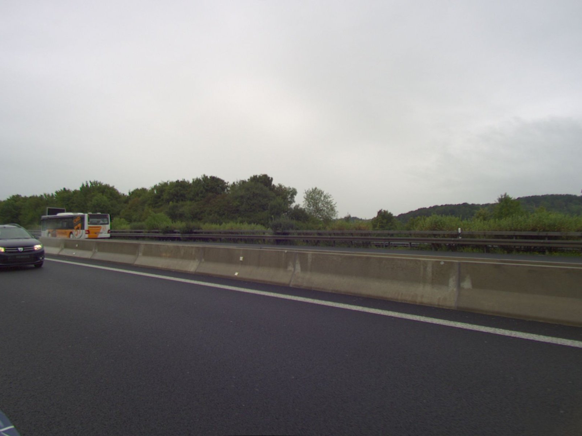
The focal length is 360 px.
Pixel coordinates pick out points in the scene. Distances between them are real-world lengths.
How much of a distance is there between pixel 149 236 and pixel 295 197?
38.0 m

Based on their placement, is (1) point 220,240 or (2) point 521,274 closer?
(2) point 521,274

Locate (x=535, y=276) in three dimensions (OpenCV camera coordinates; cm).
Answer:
(373, 87, 587)

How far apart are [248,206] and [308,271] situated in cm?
5908

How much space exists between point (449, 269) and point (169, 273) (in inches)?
310

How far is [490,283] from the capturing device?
6213 mm

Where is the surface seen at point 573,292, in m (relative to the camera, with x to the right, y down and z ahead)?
(4.06, 1.04, 5.55)

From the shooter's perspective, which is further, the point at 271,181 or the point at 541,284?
the point at 271,181

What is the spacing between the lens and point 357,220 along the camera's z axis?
25.7 metres

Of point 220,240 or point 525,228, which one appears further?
point 220,240

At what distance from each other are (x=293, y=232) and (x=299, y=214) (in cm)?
4080

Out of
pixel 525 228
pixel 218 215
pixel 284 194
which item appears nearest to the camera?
pixel 525 228

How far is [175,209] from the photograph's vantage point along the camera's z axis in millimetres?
70087

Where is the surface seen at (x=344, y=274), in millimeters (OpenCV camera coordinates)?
(1109, 1152, 7737)

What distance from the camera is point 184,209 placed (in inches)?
2932

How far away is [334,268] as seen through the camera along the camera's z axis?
25.9 ft

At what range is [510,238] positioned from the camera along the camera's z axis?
21.2 m

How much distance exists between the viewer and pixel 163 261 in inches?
459

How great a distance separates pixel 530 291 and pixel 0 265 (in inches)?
591

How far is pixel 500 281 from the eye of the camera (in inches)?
241

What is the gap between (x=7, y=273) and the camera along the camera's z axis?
11.1m

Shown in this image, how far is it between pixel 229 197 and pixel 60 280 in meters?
59.8

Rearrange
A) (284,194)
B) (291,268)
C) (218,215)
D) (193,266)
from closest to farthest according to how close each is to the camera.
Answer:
(291,268) → (193,266) → (218,215) → (284,194)
